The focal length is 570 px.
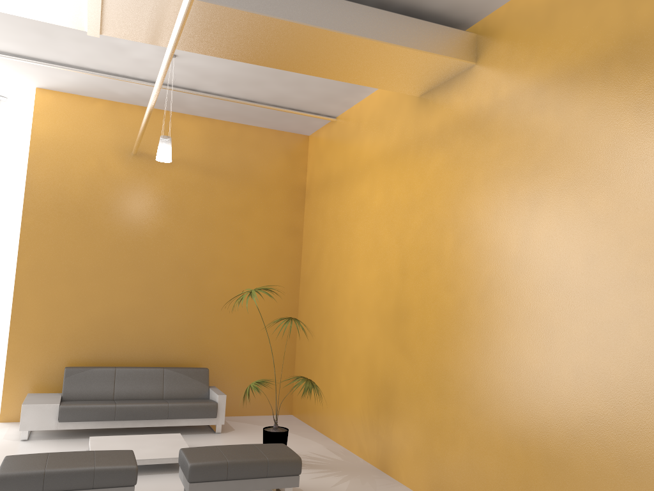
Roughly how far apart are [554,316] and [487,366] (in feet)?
2.79

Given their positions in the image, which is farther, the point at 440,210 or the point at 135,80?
the point at 135,80

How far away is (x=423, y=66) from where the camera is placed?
17.6 feet

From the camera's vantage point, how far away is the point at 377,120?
278 inches

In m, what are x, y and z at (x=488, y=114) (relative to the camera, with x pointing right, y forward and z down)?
(1.44, 5.05, -1.17)

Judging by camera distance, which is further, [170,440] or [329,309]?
[329,309]

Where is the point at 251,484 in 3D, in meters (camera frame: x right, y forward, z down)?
(-0.66, 4.90, 2.07)

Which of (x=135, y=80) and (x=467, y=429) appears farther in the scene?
(x=135, y=80)

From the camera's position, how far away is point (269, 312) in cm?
888

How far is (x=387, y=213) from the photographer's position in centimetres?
661

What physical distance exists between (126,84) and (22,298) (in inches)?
125

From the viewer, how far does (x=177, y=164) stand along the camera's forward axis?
27.8 ft

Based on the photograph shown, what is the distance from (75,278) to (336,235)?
3.66 meters

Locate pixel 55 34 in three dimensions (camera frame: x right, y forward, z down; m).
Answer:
(-2.93, 6.11, -2.27)

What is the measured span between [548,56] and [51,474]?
5007 millimetres

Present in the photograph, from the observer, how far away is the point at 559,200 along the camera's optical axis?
13.8 ft

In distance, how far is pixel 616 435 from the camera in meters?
3.57

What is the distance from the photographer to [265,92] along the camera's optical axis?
747 centimetres

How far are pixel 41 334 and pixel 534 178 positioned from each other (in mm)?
6557

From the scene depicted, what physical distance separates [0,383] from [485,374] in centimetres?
627

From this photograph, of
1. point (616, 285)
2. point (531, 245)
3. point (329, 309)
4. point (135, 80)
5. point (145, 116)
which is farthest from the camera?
point (329, 309)

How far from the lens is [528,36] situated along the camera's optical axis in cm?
466

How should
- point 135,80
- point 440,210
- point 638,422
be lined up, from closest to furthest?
point 638,422 → point 440,210 → point 135,80
